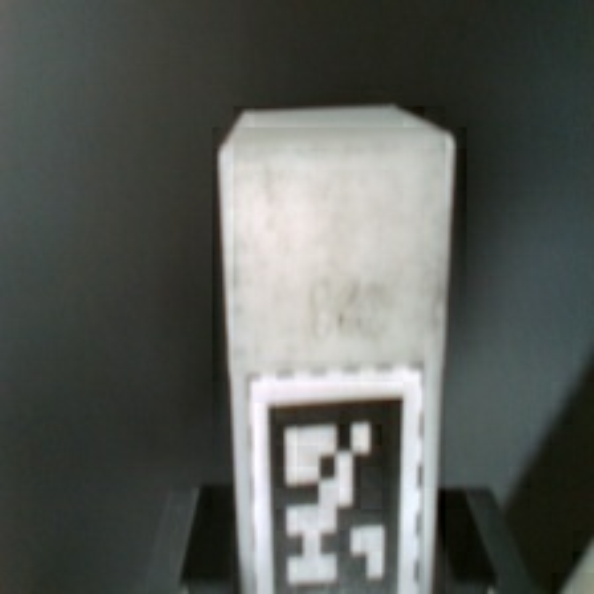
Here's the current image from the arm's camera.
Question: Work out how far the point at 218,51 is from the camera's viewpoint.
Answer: 9.4 centimetres

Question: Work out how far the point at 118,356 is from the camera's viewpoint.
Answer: 10.0 centimetres

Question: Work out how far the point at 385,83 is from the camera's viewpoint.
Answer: 9.7 centimetres

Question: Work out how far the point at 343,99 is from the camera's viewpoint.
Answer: 9.8 centimetres

